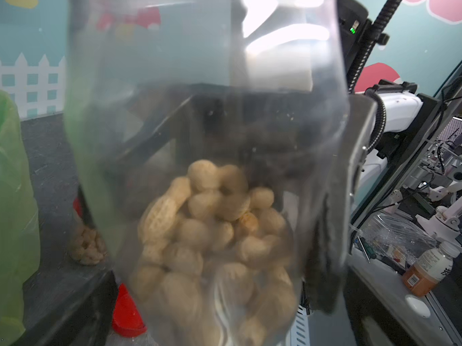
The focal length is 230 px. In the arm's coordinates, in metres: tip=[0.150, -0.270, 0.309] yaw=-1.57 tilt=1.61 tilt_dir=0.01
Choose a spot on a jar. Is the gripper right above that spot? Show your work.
Jar: at (208, 135)
Going straight down, the gripper lands at: (227, 283)
Gap right in the image ≈ -0.028 m
Gap up in the image ≈ 0.006 m
Image right, in the arm's axes = (cos(yaw), sin(yaw)) = (cos(-1.57), sin(-1.57)) = (0.001, -1.000)
Image up, in the arm's axes = (-sin(yaw), cos(yaw)) = (1.000, 0.001)
Move = gap right · image right + gap up · image up = -0.028 · (0.001, -1.000) + 0.006 · (1.000, 0.001) = (0.006, 0.028) m
Target = tip + move = (0.150, -0.270) + (0.006, 0.028) = (0.156, -0.242) m
Distance to move = √(0.006² + 0.028²) = 0.029 m
Lined up (within 0.02 m)? 0.029 ≥ 0.02, so no
